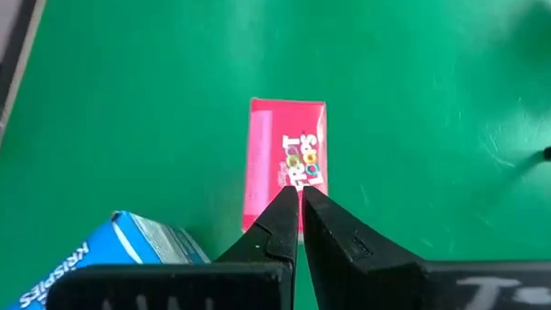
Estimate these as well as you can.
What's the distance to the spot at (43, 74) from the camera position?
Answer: Around 30.3 cm.
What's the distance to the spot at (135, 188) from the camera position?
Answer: Around 26.9 cm.
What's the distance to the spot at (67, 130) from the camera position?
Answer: Around 28.5 cm.
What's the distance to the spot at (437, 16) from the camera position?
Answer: Around 33.3 cm.
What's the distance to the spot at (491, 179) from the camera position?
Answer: Around 27.6 cm.
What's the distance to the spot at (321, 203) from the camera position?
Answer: Around 8.9 cm.
